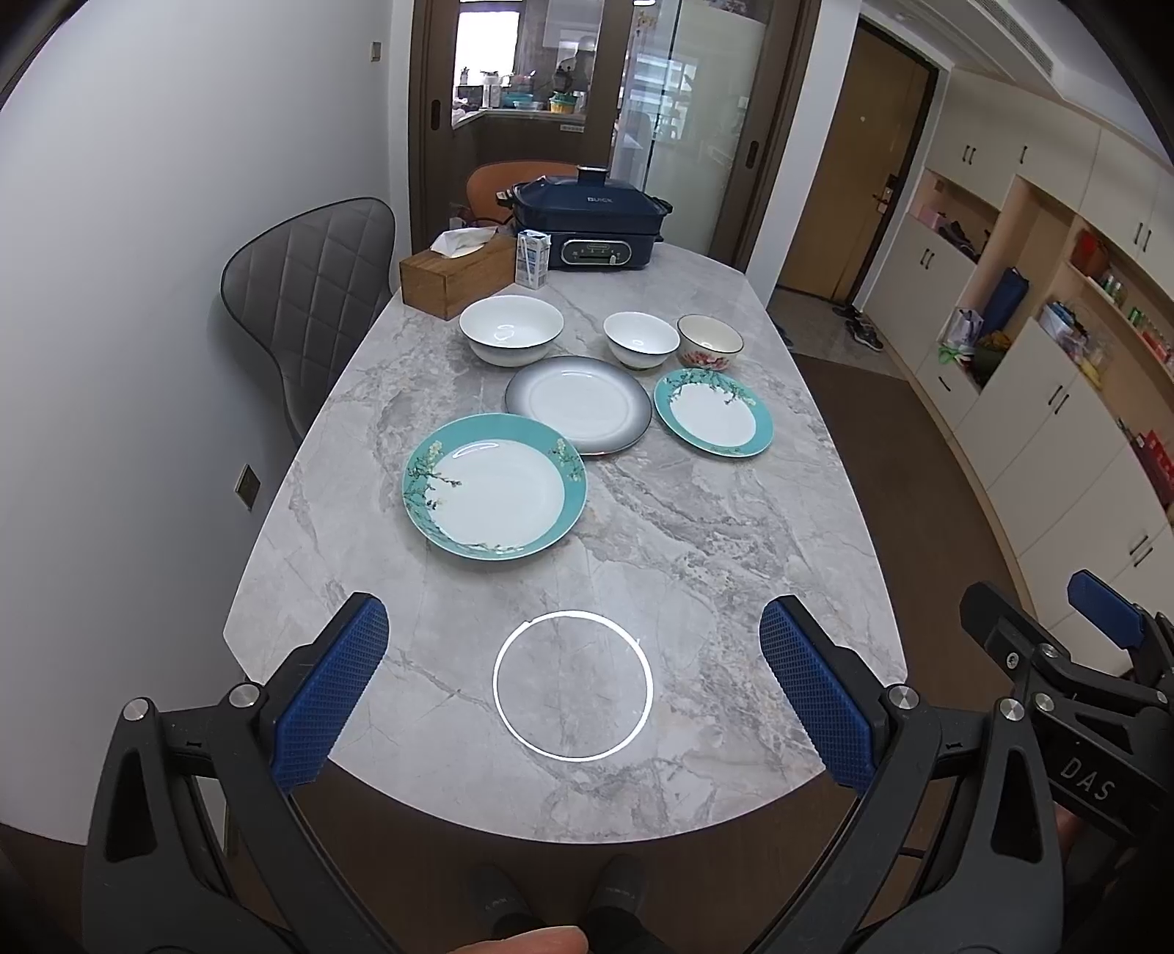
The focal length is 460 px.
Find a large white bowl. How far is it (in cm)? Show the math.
Location: (507, 329)
Edge pixels: (461, 331), (560, 331)
Size in the image = 560 − 461 = 99 px
Physical size ≈ 15.2 cm
Depth = focal length × physical size ÷ size in the image = 460 × 15.2 ÷ 99 = 70.6 cm
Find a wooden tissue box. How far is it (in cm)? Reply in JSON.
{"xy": [442, 286], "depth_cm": 68.7}
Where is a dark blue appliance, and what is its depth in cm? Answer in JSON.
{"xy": [605, 223], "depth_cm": 82.2}
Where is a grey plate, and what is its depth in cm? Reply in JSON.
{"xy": [593, 402], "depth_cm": 63.4}
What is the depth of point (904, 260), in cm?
227.9
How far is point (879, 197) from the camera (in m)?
2.240
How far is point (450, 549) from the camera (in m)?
0.429
